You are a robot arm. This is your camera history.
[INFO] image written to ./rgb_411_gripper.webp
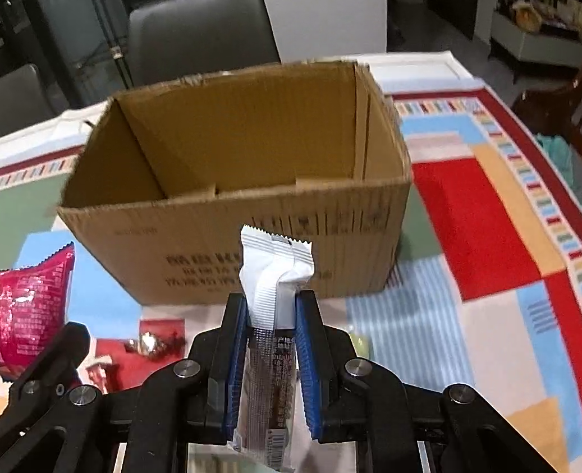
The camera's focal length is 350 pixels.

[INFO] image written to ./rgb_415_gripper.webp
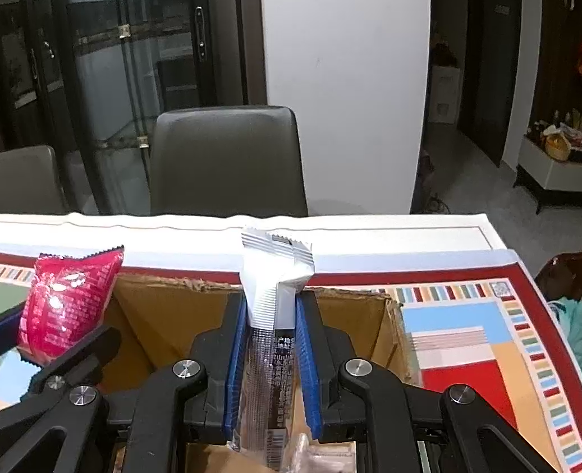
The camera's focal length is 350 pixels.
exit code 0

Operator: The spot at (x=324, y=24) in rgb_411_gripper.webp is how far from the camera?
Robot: 116.5 centimetres.
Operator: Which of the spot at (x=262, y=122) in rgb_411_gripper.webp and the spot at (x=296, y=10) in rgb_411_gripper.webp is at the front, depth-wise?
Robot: The spot at (x=262, y=122) in rgb_411_gripper.webp.
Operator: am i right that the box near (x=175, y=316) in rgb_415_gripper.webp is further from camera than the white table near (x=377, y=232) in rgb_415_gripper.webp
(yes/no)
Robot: No.
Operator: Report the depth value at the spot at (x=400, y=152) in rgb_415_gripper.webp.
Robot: 128.4 centimetres.
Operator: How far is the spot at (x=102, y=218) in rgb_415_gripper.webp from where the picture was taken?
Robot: 60.0 centimetres.
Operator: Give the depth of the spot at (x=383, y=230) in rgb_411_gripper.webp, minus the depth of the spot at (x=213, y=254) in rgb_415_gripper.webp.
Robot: -30.1 centimetres.
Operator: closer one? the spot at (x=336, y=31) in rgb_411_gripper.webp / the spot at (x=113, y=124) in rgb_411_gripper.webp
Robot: The spot at (x=113, y=124) in rgb_411_gripper.webp.
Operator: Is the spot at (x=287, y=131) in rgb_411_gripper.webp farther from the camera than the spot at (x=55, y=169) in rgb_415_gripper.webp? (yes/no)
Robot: No.
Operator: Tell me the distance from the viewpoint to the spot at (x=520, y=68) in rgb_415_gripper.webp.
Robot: 184.3 centimetres.
